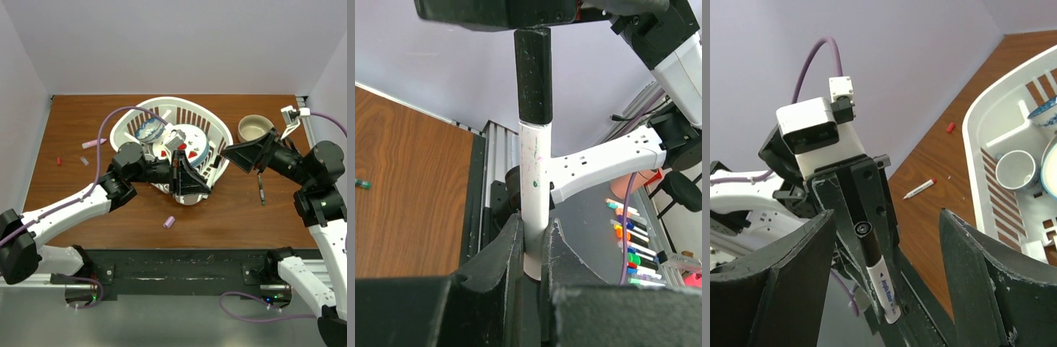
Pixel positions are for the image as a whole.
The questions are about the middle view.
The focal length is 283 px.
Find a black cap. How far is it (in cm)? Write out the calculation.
Location: (534, 76)
Edges: (532, 28), (535, 125)
Span in pixels = sqrt((535 - 532)^2 + (125 - 28)^2) = 97 px
Actual span ≈ 3.1 cm
Distance from the camera = focal length * actual span / span in pixels = 283 * 3.1 / 97 = 9.0 cm
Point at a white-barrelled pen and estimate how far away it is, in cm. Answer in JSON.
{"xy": [535, 180], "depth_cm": 11.5}
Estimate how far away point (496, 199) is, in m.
0.568
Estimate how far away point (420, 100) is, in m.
0.657
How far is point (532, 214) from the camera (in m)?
0.125
